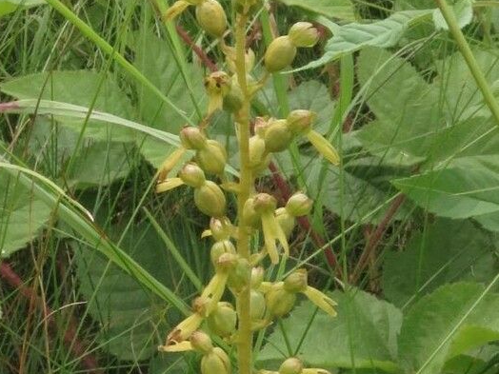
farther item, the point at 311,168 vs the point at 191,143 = the point at 311,168
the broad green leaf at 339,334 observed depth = 0.411 m
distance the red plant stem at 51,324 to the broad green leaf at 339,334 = 0.085 m
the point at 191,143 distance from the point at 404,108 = 0.112 m
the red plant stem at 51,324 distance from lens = 0.454 m
